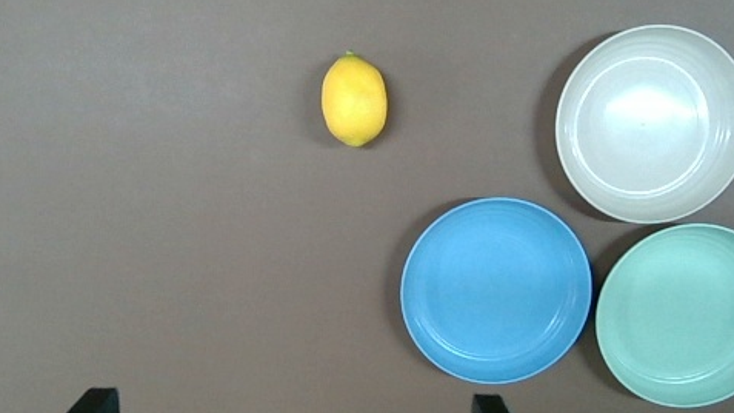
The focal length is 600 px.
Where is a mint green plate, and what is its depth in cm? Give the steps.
Position in the image: (693, 302)
Edge pixels: (690, 224), (690, 406)
Size in the image = 406 - 224 = 182 px
True size ≈ 19.6 cm
Depth = focal length × true size / size in the image = 600 × 19.6 / 182 = 64.6 cm
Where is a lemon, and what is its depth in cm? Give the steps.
Position in the image: (354, 94)
Edge pixels: (354, 54), (354, 145)
Size in the image = 145 - 54 = 91 px
True size ≈ 8.8 cm
Depth = focal length × true size / size in the image = 600 × 8.8 / 91 = 58.0 cm
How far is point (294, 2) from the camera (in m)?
0.611
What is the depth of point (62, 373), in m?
0.663
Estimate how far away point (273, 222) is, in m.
0.639
